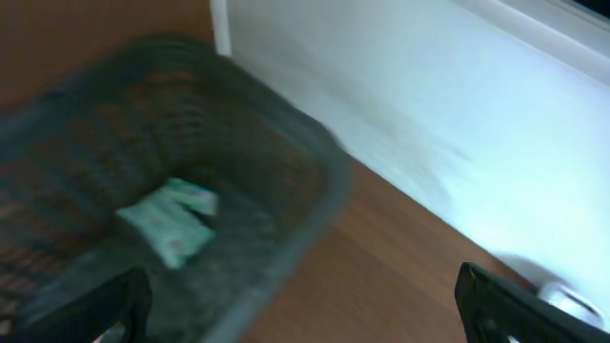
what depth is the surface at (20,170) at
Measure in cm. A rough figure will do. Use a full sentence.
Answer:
In camera coordinates, the surface at (20,170) has a depth of 32 cm.
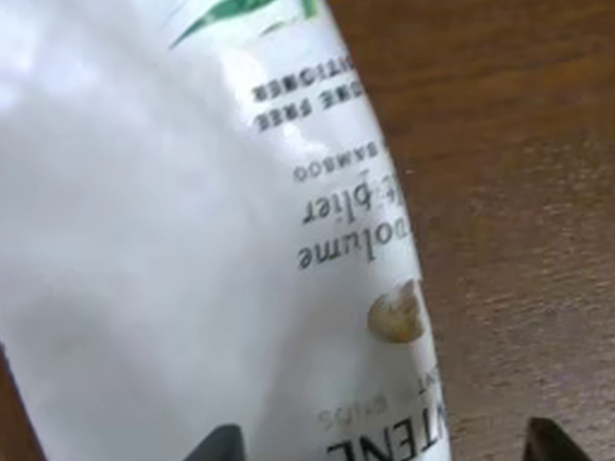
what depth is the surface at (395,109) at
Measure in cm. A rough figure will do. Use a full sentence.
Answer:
In camera coordinates, the surface at (395,109) has a depth of 15 cm.
